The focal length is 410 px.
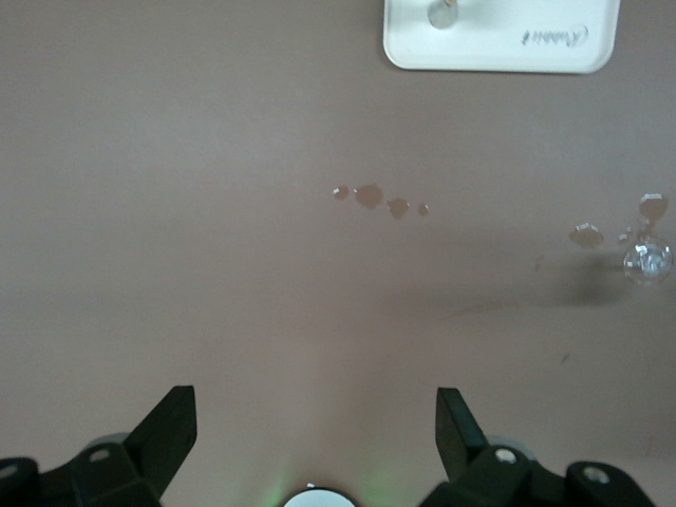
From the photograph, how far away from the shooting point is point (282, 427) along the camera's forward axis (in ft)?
2.227

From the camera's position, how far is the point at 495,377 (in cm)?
65.1

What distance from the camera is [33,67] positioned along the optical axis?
58.3cm

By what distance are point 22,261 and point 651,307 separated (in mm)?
979

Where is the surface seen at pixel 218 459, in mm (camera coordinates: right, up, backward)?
(-210, -344, -693)

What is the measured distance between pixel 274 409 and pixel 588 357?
0.511 m

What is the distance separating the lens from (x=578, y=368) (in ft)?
2.114

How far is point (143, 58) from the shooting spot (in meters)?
0.578

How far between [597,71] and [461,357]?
0.456m

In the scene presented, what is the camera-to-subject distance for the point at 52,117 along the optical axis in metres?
0.596

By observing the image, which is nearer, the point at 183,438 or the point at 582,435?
the point at 183,438

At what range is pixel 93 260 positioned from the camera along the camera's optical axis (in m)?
0.634

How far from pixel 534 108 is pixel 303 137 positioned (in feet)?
1.086

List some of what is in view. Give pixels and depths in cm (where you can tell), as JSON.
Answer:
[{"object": "glass", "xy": [646, 259]}, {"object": "tray", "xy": [496, 53], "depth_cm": 56.0}, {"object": "spots", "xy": [370, 196], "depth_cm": 60.6}]

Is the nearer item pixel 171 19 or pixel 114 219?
pixel 171 19

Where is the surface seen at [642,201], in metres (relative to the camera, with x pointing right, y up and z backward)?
(0.441, 0.083, -0.594)

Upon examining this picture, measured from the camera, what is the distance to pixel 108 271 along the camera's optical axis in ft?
2.091

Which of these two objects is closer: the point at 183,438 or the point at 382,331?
the point at 183,438
